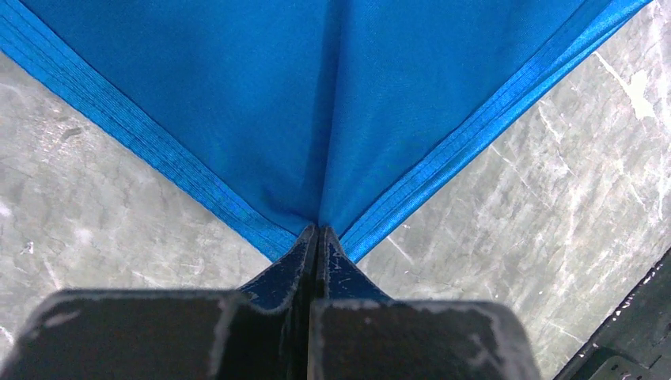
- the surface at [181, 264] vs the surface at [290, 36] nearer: surface at [290, 36]
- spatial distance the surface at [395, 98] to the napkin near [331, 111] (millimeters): 28
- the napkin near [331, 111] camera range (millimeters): 145
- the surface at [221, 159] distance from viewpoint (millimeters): 143
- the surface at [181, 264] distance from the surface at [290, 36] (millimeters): 112
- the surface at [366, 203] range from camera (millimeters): 163
